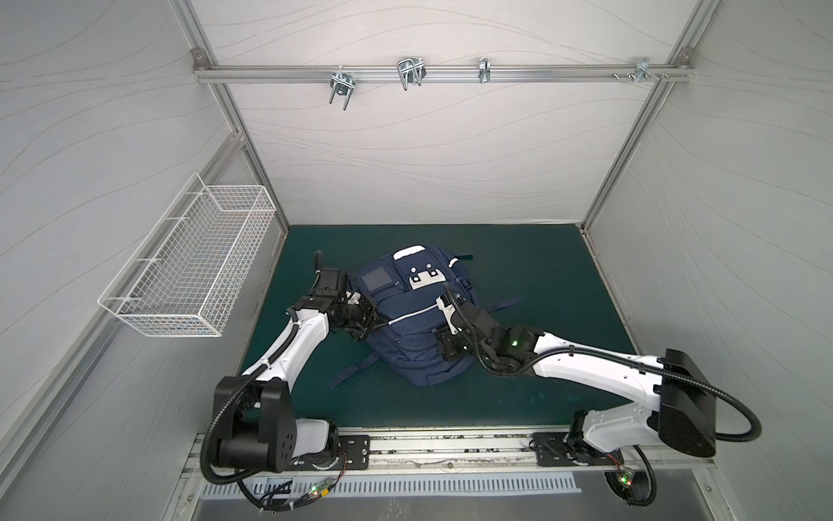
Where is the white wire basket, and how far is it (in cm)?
(214, 232), 77.6 cm
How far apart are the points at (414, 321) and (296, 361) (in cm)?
37.7
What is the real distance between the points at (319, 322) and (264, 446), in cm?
21.2
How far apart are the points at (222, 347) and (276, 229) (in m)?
0.503
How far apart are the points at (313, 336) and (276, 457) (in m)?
0.193
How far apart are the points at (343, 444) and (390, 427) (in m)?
0.116
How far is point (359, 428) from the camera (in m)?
0.794
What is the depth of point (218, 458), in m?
0.417
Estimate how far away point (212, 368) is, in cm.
83.1
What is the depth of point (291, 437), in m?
0.453
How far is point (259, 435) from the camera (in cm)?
42.4
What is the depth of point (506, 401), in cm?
83.0
